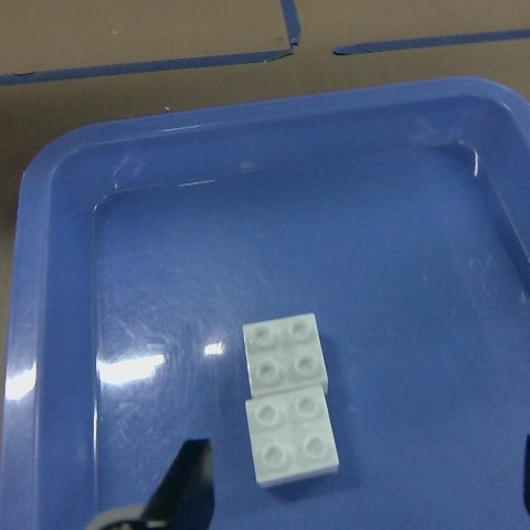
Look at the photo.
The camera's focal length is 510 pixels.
Input: Find the true width of the block at (293, 441). Tell me briefly.
Output: Probably around 32 mm.
Input: From where this photo was taken, how far away is the block at (293, 441)? Tell me briefly.
Output: It's about 201 mm away.
Input: How far away from the viewer does the tray sit? Tell me briefly.
Output: Roughly 281 mm.
